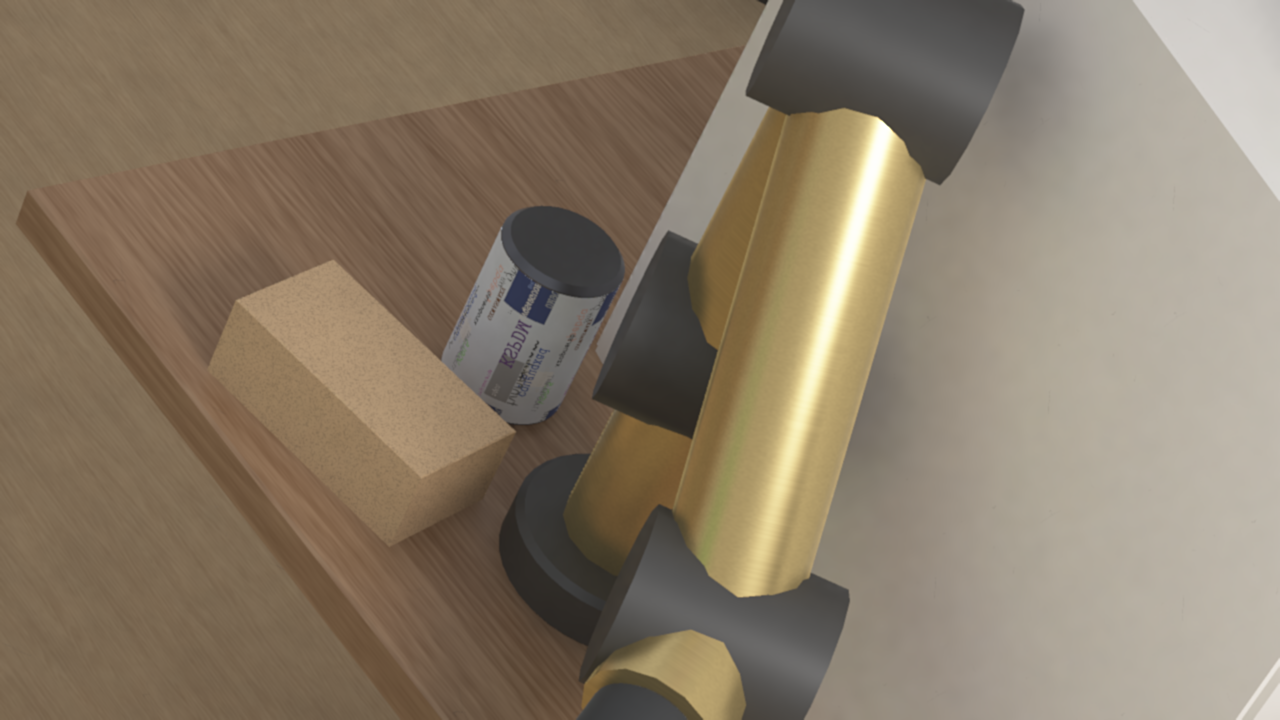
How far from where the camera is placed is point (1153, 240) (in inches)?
69.32

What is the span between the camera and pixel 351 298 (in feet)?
6.730

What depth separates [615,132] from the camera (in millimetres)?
2359

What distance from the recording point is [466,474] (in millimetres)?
2011

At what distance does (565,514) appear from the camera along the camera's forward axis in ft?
6.610

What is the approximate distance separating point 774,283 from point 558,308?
27.6 cm

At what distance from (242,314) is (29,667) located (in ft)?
2.683

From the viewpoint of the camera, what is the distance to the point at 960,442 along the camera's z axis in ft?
6.209

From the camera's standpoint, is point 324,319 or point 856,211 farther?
point 324,319

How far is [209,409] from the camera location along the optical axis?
79.78 inches

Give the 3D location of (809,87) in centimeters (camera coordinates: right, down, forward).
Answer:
(8.1, -13.1, 177.5)

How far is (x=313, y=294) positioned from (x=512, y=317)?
0.366ft

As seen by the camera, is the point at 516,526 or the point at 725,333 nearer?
the point at 725,333

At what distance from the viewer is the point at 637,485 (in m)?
1.961

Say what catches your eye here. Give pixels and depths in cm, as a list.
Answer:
- box [360,401]: 199.1 cm

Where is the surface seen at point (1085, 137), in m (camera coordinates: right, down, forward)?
(0.217, -0.109, 1.801)

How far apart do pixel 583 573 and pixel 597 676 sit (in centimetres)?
19.3
